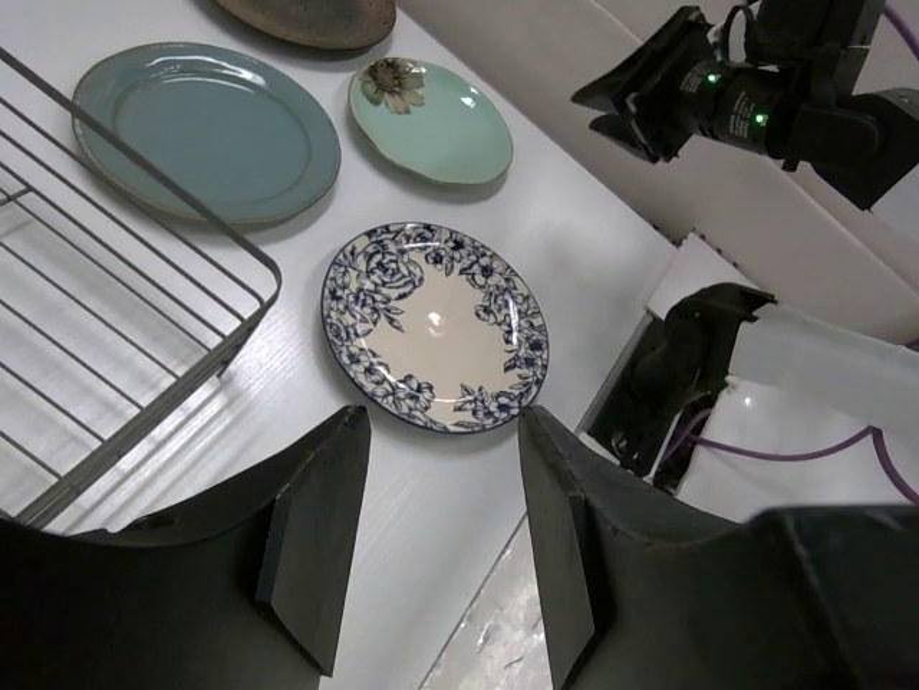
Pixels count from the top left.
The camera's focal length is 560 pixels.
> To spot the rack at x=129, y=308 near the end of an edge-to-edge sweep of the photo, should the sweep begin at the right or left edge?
right
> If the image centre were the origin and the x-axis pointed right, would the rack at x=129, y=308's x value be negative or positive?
negative
